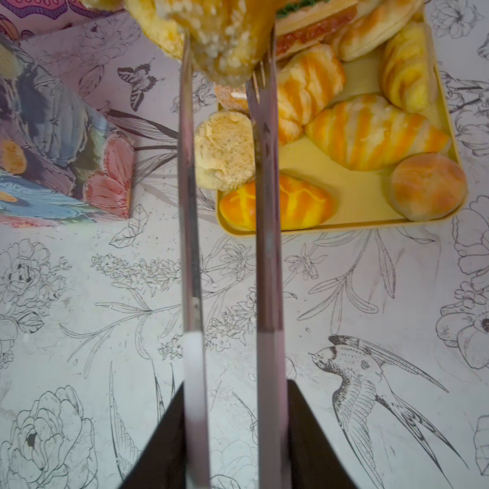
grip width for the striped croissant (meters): 0.076
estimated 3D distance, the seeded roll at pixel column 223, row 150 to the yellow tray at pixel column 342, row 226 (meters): 0.153
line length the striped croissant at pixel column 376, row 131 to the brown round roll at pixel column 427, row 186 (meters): 0.070
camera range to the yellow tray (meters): 0.302
